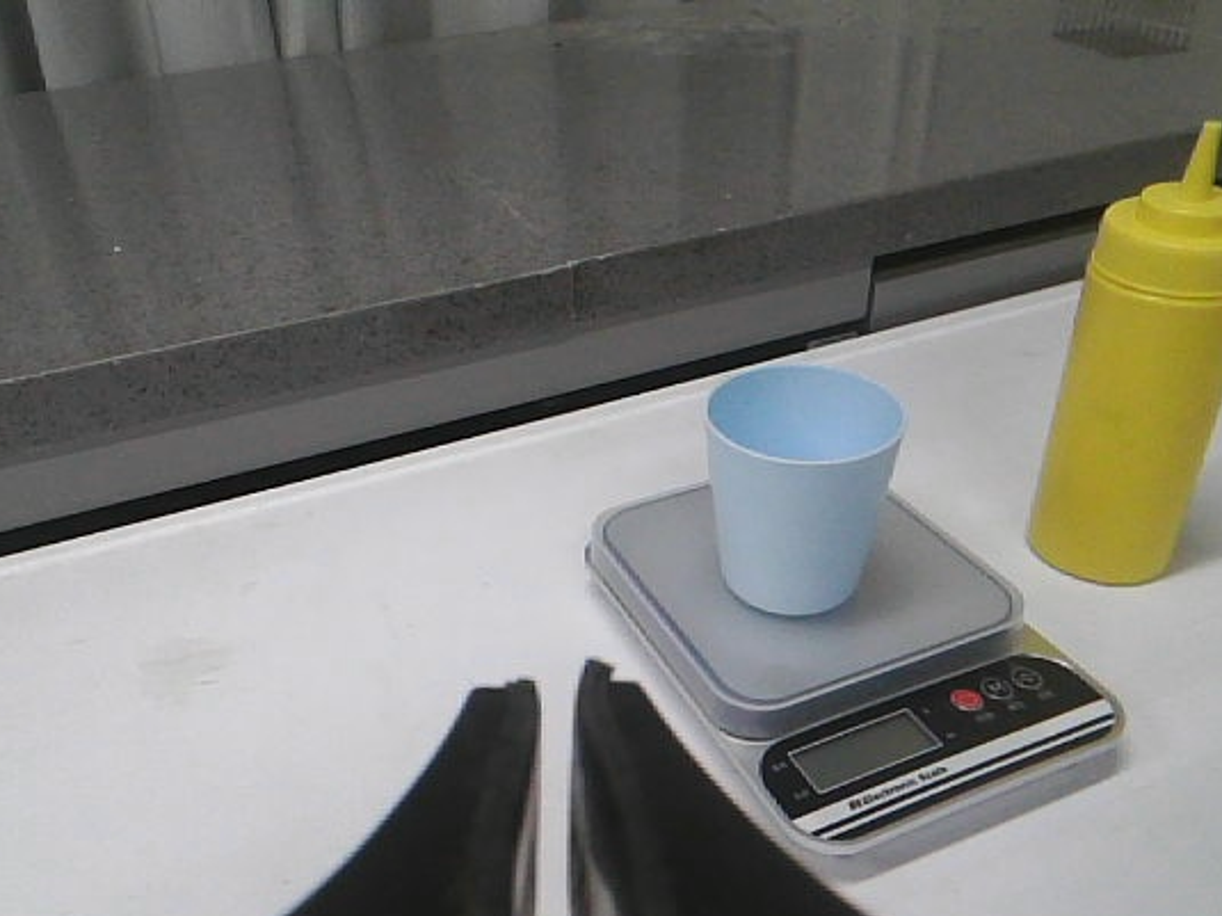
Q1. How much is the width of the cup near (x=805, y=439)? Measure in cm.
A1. Roughly 6.5 cm.

